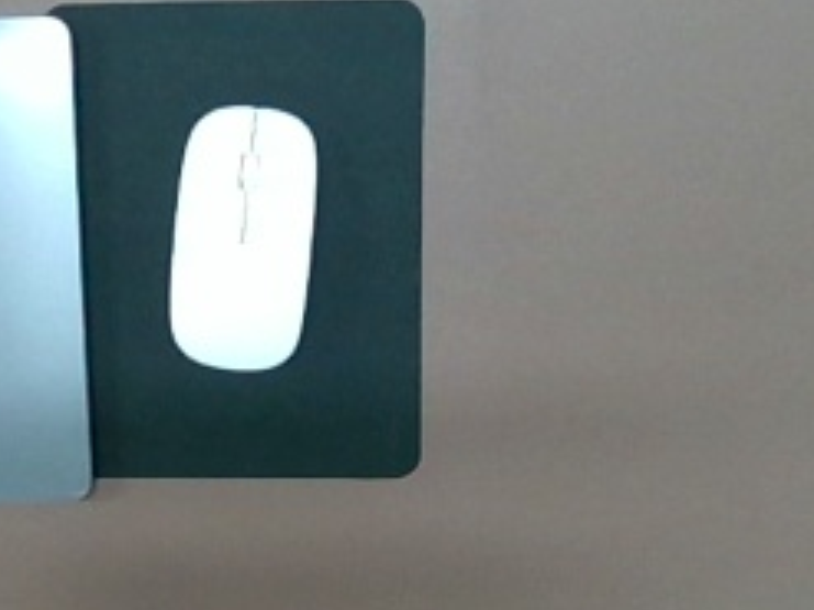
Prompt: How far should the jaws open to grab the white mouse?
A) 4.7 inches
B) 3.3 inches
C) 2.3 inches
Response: C

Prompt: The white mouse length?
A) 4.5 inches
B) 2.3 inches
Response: A

